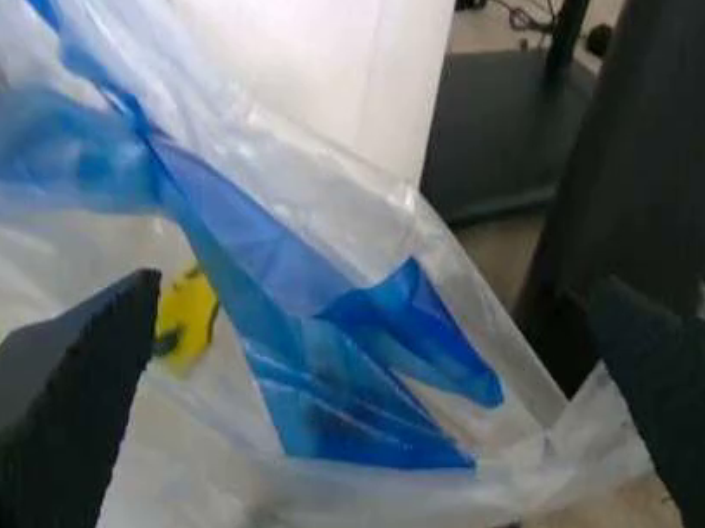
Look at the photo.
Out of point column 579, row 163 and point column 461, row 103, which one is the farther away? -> point column 461, row 103
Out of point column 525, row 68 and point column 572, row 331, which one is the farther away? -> point column 525, row 68
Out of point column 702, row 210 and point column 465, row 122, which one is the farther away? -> point column 465, row 122
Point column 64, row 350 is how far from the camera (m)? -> 0.088
